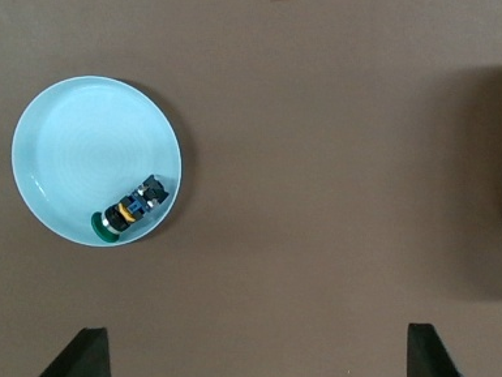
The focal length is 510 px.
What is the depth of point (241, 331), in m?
0.575
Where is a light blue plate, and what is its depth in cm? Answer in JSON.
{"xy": [90, 137], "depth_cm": 54.5}
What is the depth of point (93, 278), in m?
0.575
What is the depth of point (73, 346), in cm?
13.7
